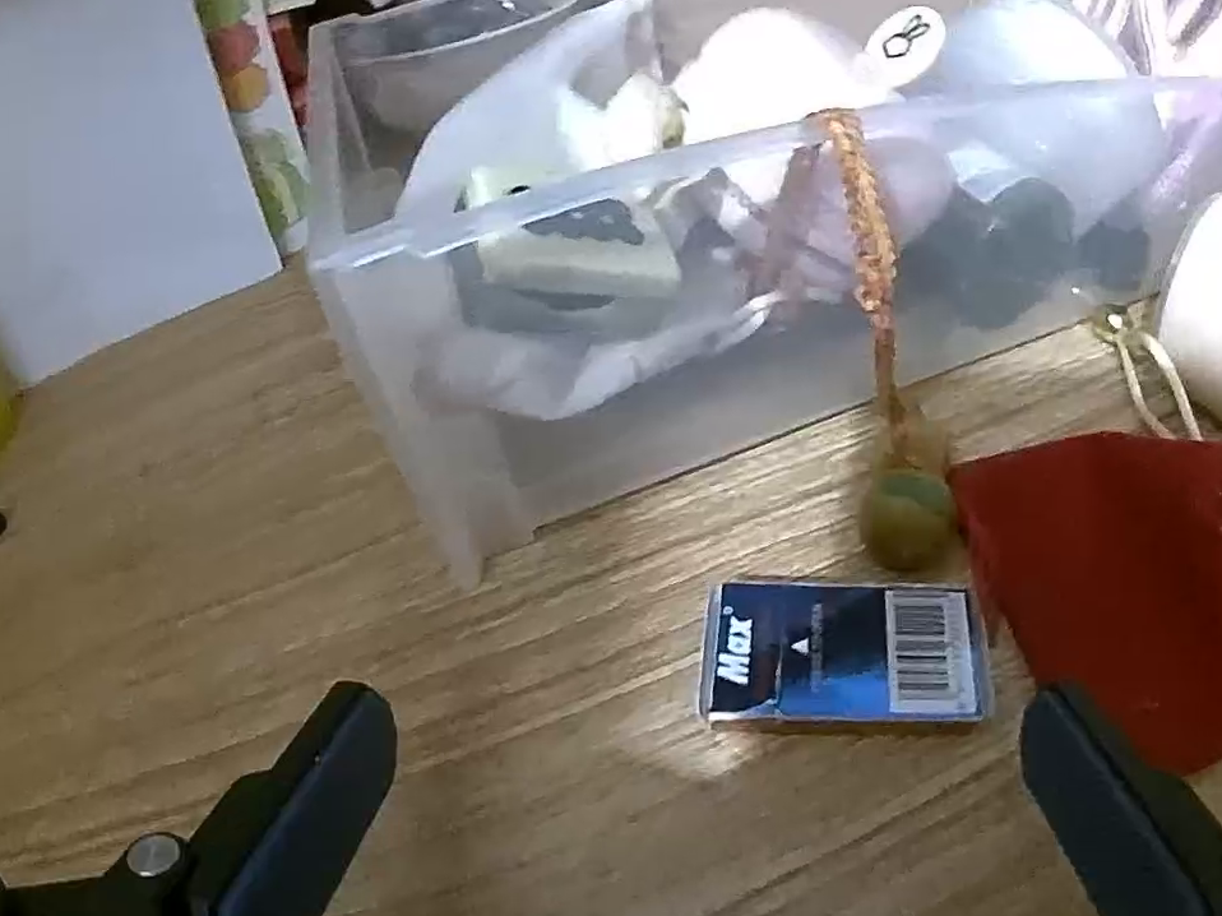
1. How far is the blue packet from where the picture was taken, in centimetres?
roughly 13.0 centimetres
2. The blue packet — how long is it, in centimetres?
roughly 4.9 centimetres
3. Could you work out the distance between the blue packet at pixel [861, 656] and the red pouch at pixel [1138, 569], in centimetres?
roughly 5.8 centimetres
